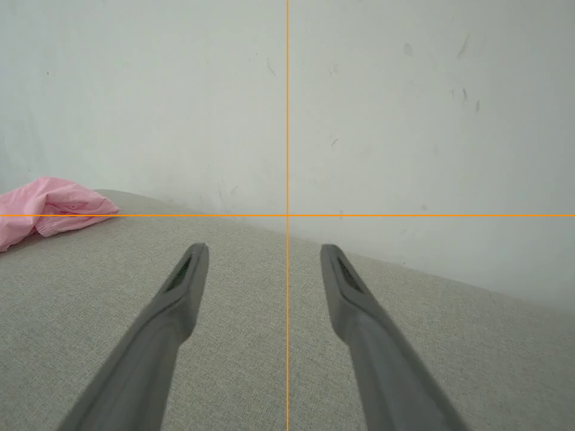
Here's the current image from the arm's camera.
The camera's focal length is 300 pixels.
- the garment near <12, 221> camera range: 353 mm
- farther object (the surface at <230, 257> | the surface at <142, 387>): The surface at <230, 257>
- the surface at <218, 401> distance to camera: 209 mm
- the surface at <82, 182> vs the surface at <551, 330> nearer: The surface at <551, 330>
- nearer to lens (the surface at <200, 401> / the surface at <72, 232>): The surface at <200, 401>
